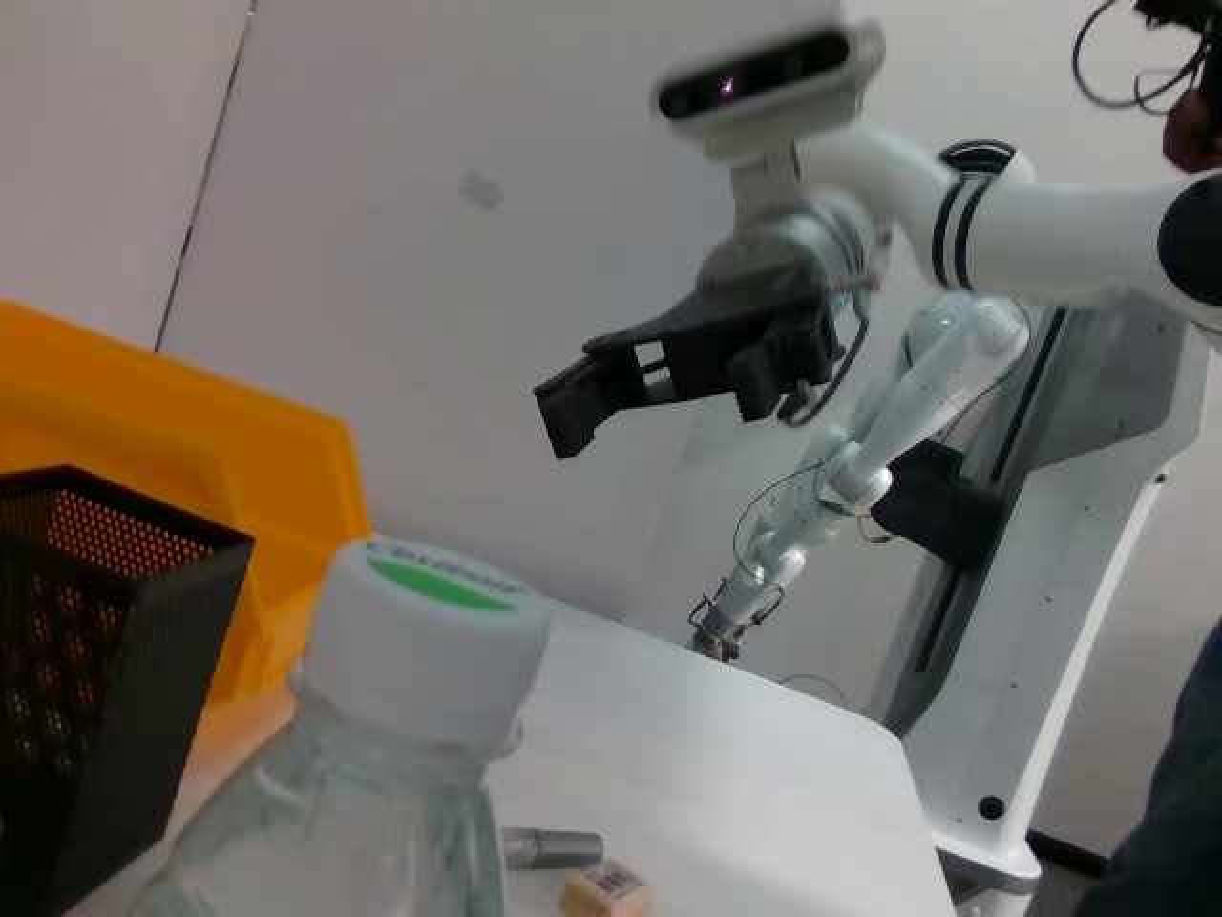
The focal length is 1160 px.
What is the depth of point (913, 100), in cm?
262.6
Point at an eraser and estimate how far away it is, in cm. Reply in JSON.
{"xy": [608, 889], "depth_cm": 43.2}
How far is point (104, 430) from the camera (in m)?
0.436
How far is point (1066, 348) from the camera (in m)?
2.004
